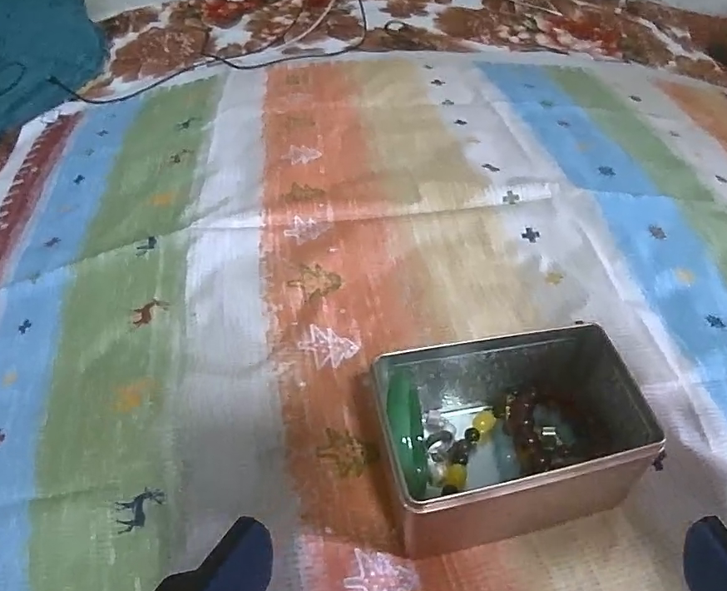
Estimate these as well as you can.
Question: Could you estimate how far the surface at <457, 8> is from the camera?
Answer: Somewhere near 88.0 cm.

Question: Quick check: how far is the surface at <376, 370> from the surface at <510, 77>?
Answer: Best guess: 61.0 cm.

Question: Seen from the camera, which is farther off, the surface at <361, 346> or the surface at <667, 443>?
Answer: The surface at <361, 346> is deeper.

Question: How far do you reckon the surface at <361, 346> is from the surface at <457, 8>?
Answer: It comes to 81.2 cm.

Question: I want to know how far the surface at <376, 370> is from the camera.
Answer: Close to 26.6 cm.

